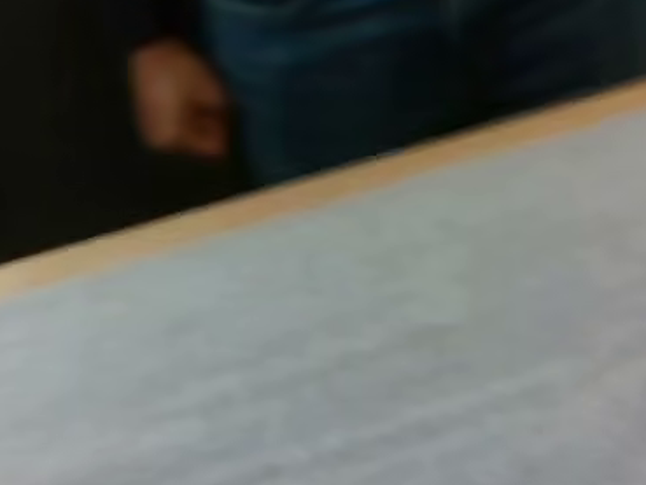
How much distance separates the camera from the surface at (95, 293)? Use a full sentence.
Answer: From the lens, the surface at (95, 293) is about 26.1 in away.
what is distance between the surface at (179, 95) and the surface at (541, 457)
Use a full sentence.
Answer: The distance of the surface at (179, 95) from the surface at (541, 457) is about 19.4 in.
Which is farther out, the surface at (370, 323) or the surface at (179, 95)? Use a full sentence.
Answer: Between the surface at (370, 323) and the surface at (179, 95), the greater distance from the camera belongs to the surface at (179, 95).
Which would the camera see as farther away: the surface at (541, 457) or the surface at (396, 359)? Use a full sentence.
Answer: Given the surface at (541, 457) and the surface at (396, 359), the farther one from the lens is the surface at (396, 359).
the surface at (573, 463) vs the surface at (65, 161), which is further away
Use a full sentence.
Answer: From the camera's viewpoint, the farther of the surface at (573, 463) and the surface at (65, 161) is the surface at (65, 161).
